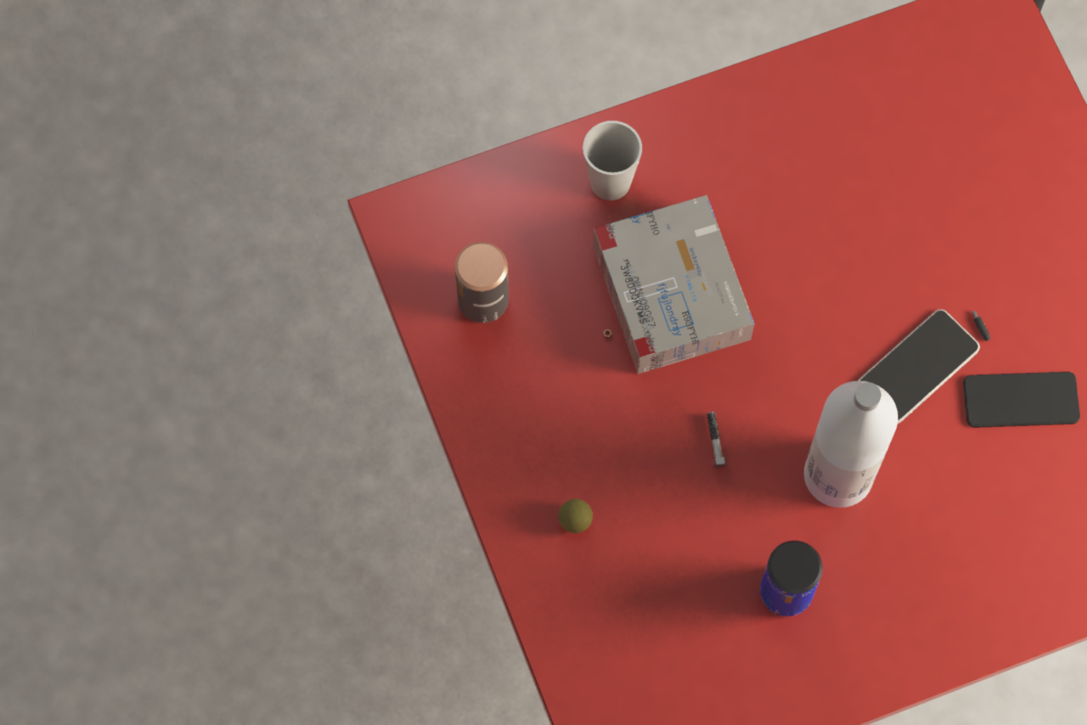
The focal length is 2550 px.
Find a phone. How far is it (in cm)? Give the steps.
Pixel: (922, 362)
Opposite edges: (900, 342), (940, 386)
Size in pixels = √((940 − 900)² + (386 − 342)²) = 59 px
True size ≈ 7.5 cm
Depth = focal length × true size ÷ size in pixels = 2550 × 7.5 ÷ 59 = 324.2 cm
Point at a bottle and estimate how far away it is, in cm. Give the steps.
Pixel: (850, 443)
Opposite edges: (815, 432), (884, 455)
Size in pixels = √((884 − 815)² + (455 − 432)²) = 73 px
True size ≈ 8.6 cm
Depth = focal length × true size ÷ size in pixels = 2550 × 8.6 ÷ 73 = 300.4 cm
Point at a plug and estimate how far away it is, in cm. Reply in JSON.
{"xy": [981, 326], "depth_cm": 327.9}
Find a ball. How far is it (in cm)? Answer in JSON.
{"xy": [575, 515], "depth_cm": 316.0}
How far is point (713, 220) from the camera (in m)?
3.27
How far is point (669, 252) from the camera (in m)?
3.26
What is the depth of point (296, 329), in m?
4.24
